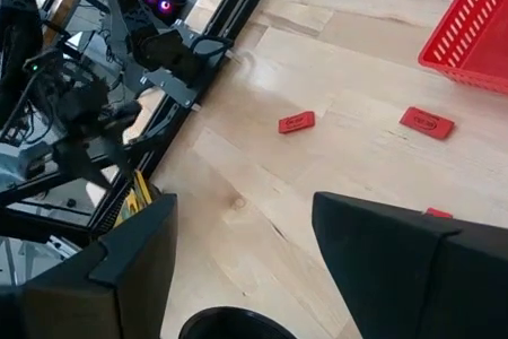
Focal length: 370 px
If the gripper must move away from the tiny red block at x=418, y=120, should it shift left or right in this view? Left.
If the gripper must move toward the tiny red block at x=418, y=120, should it shift left or right in the camera image? Right.
